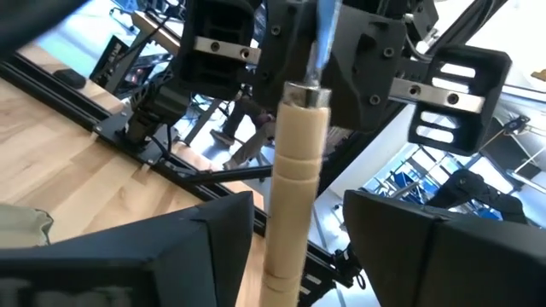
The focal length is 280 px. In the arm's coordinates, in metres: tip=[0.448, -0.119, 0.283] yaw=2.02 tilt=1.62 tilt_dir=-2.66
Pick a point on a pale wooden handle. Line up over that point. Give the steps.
Pale wooden handle: pixel (293, 178)
Where the gripper would land: below the image
Offset right in the image: about -0.014 m
Offset up in the image: about -0.015 m, ignoring height (the point only appears above the landing spot because of the viewpoint)
Image right, in the arm's axes = (cos(yaw), sin(yaw)) = (cos(2.02), sin(2.02)) = (-0.434, 0.901)
Image up, in the arm's axes = (-sin(yaw), cos(yaw)) = (-0.901, -0.434)
Move = offset right * image right + offset up * image up = -0.014 * (-0.434, 0.901) + (-0.015) * (-0.901, -0.434) = (0.020, -0.006) m
Target = tip + move = (0.448, -0.119) + (0.020, -0.006) = (0.468, -0.125) m
Length of the move = sqrt(0.020^2 + (-0.006)^2) = 0.021 m
Already lined up (within 0.02 m)? 0.021 >= 0.02, so no
